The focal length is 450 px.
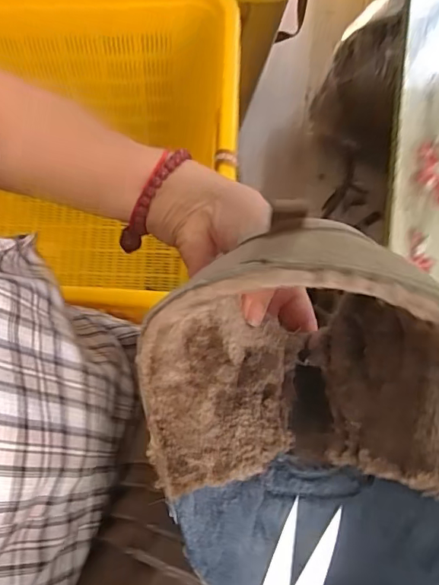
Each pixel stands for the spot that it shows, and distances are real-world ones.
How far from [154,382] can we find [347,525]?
136 mm

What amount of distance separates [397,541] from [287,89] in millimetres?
1311

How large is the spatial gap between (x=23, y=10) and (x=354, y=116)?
65.8 cm

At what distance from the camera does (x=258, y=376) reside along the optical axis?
0.284 m

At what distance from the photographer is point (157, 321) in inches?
8.89

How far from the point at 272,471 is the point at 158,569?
10.6cm

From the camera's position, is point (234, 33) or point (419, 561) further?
point (234, 33)

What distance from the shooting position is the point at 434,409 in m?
0.219

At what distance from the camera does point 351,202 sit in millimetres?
1145

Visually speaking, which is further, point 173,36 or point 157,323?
point 173,36

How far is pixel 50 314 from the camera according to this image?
0.862 feet

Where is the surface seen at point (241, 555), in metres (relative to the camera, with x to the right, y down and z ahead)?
(0.012, 0.152, 0.238)

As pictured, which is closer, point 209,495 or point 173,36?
point 209,495

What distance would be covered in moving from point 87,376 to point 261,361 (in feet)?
0.363

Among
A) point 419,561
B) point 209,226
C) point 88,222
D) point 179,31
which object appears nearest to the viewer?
point 419,561

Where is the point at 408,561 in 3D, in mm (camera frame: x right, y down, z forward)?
(91, 134, 216)

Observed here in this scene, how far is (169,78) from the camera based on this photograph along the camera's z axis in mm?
870

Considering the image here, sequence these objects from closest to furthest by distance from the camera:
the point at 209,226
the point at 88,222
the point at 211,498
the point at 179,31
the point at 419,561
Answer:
the point at 419,561, the point at 211,498, the point at 209,226, the point at 88,222, the point at 179,31

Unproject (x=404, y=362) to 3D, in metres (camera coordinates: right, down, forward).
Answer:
(0.091, 0.040, 0.243)

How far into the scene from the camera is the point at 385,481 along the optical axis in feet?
0.765

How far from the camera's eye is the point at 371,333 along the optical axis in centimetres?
26.9

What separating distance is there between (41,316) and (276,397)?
0.492 ft

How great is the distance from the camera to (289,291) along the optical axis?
33.3 cm
